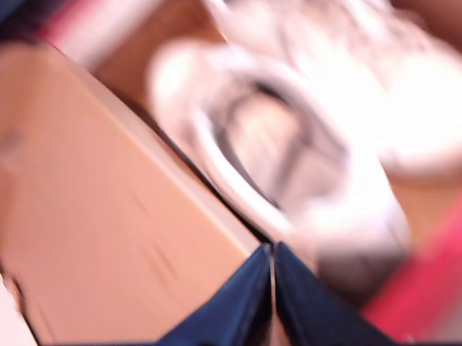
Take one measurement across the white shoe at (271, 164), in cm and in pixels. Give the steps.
Physical size: about 8.2 cm
Edges: (230, 203), (328, 112)
Size in pixels = sqrt((328 - 230)^2 + (203 - 112)^2) = 134 px
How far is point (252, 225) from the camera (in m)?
0.264
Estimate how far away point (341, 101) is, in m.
0.279
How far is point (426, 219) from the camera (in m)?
0.295
